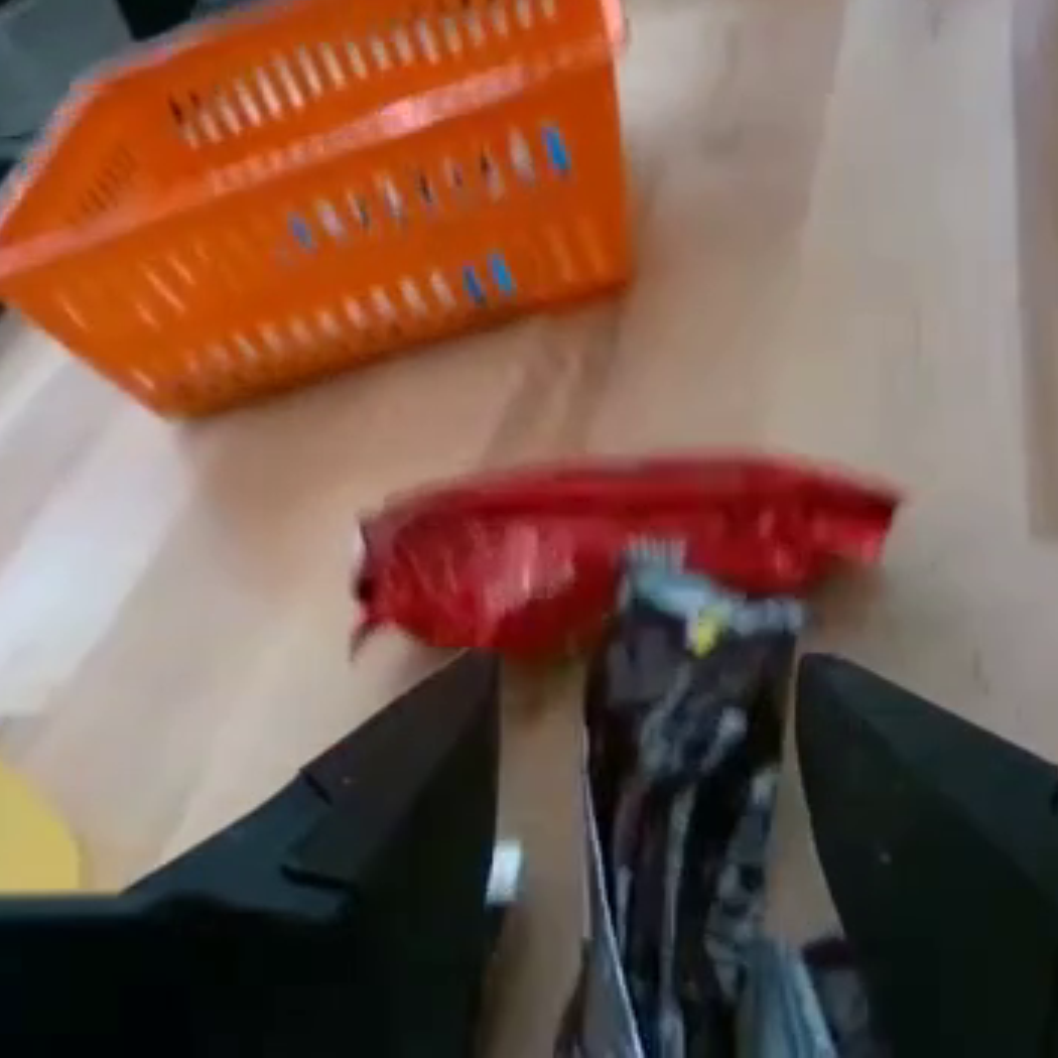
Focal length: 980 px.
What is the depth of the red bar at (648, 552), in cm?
15.1
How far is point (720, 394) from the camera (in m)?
0.192
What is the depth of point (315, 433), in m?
0.227
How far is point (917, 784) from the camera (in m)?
0.077
